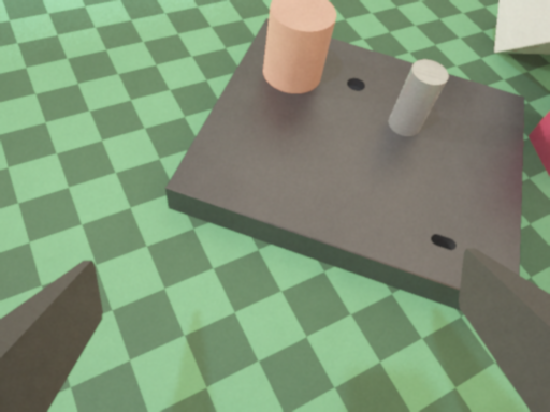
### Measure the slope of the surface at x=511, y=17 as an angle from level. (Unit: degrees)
90

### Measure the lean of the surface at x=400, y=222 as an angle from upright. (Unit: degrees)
90

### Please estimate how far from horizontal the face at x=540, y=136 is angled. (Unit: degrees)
90

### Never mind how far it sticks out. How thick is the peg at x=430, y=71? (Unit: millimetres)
17

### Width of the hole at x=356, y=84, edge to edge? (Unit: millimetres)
10

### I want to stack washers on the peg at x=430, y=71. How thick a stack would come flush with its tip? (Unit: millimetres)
34

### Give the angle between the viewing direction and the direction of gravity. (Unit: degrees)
34

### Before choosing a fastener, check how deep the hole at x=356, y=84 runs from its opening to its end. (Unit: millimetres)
5

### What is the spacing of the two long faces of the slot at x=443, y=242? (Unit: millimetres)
6

